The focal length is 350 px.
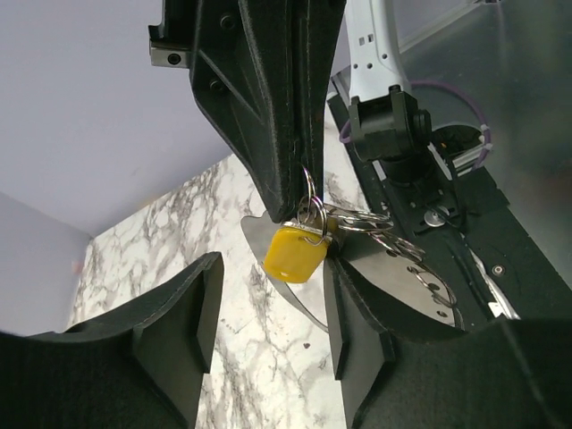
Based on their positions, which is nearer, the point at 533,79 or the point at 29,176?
the point at 533,79

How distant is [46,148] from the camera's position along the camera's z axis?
71.8cm

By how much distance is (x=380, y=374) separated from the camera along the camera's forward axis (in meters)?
0.068

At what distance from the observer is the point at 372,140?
0.403 metres

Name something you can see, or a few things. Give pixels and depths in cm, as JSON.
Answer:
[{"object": "yellow-headed key", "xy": [293, 253], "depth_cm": 13.3}]

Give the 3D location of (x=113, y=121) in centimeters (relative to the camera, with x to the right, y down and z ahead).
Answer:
(-35.1, -19.6, 69.8)

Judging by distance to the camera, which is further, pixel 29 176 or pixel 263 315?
pixel 29 176

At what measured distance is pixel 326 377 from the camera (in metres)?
0.425

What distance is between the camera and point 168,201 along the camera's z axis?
0.806 metres

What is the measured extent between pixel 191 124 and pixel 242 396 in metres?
0.531

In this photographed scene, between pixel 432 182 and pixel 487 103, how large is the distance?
15.0cm

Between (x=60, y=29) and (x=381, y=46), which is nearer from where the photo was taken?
(x=381, y=46)

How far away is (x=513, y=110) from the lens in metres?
0.469

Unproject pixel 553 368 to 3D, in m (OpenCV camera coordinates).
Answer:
(0.024, 0.013, 0.031)

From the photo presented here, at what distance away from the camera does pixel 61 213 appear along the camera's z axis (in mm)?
857

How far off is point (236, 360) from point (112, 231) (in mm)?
552

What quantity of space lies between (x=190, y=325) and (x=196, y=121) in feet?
2.269

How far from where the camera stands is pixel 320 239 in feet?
0.417
